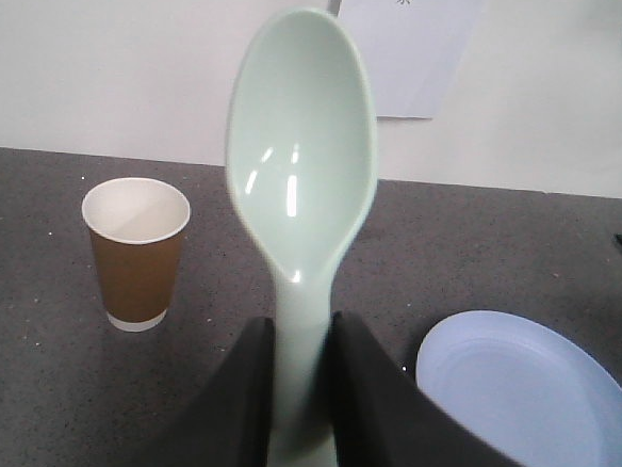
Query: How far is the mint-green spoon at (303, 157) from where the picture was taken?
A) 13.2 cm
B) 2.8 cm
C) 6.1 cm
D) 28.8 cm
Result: A
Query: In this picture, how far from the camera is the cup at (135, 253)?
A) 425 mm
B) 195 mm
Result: A
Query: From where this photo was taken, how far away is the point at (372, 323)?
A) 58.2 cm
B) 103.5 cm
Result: A
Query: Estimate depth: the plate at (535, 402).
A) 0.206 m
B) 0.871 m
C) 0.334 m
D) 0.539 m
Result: D
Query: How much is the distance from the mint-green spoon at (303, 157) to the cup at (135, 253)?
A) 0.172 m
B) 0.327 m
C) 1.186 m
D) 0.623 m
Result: B
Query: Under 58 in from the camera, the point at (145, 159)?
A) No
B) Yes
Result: B
